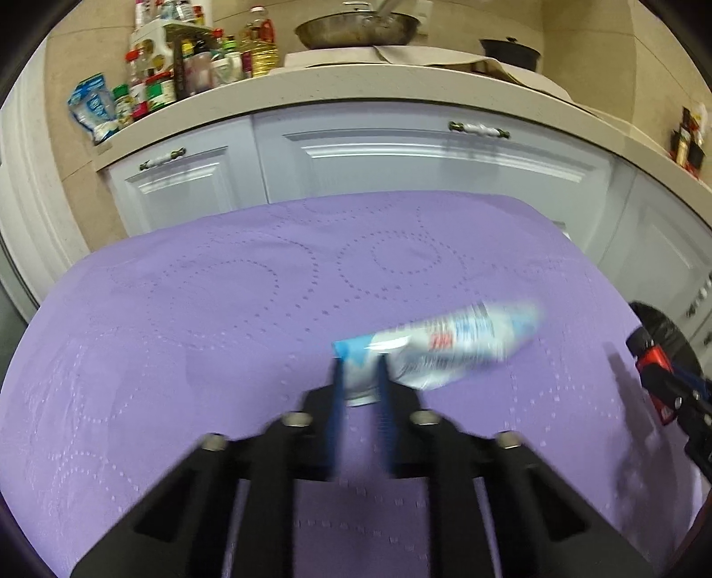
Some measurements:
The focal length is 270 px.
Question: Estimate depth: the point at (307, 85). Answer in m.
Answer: Looks like 0.322 m.

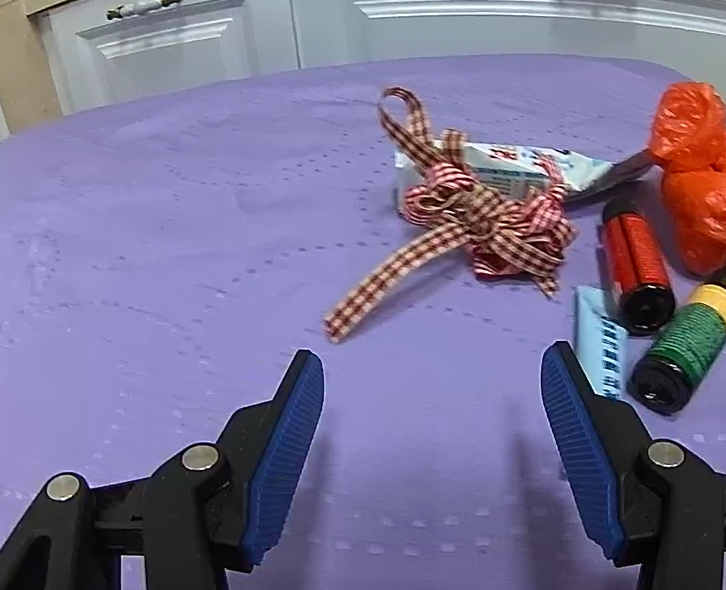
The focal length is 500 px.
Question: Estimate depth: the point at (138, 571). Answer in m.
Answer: Looks like 0.124 m.

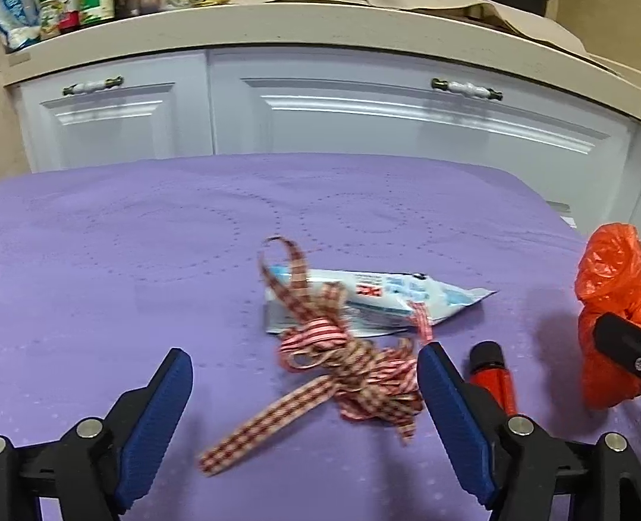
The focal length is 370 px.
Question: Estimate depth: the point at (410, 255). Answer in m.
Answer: Looks like 0.254 m.

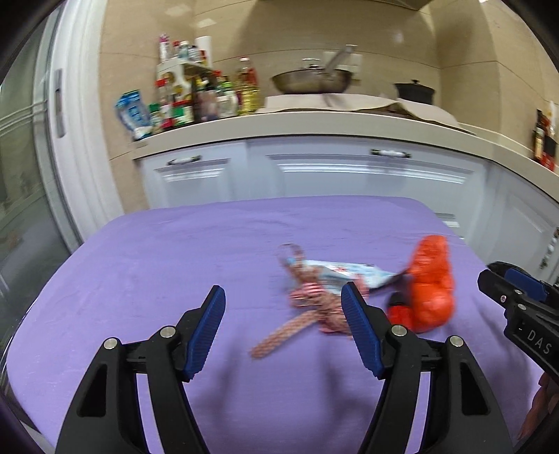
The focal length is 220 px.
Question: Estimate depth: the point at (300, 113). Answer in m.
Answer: Looks like 0.471 m.

